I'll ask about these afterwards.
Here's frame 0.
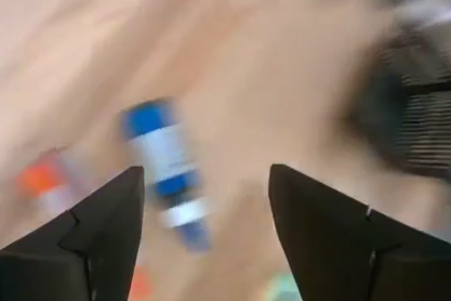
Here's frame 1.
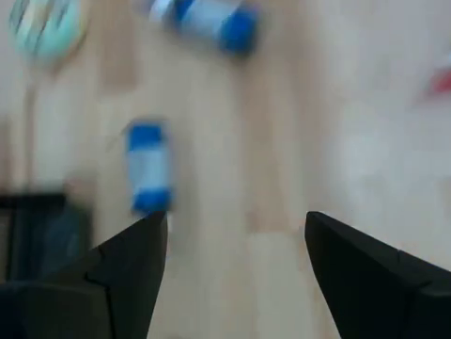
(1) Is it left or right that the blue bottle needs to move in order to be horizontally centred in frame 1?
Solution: right
